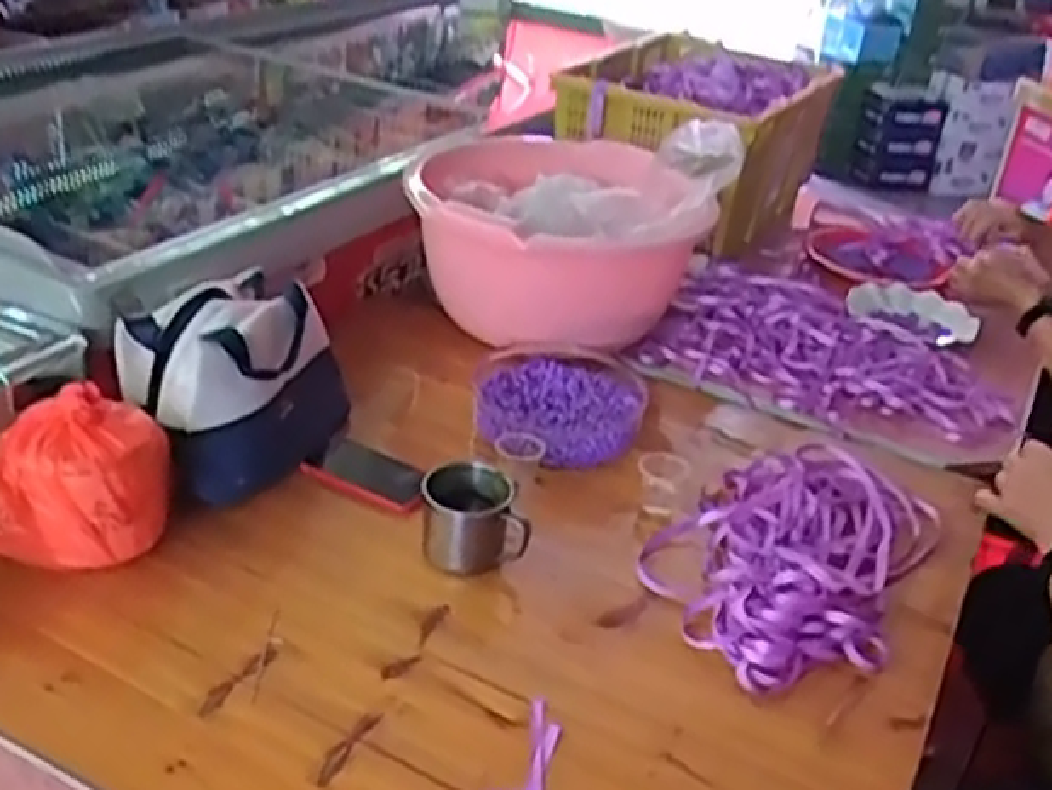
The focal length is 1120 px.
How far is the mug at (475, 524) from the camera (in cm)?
107.7
